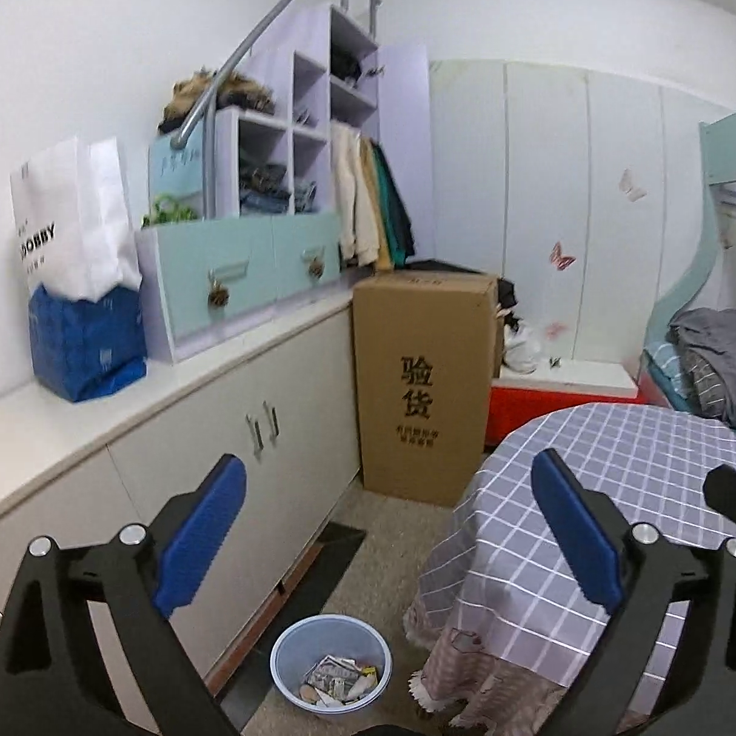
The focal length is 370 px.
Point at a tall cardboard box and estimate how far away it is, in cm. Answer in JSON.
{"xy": [422, 329], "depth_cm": 114.4}
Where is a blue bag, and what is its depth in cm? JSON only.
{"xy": [88, 351], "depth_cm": 52.7}
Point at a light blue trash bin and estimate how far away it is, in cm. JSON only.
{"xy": [308, 641], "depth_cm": 64.9}
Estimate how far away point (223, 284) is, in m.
0.798
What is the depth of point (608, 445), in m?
0.506
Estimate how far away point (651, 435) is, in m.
0.515
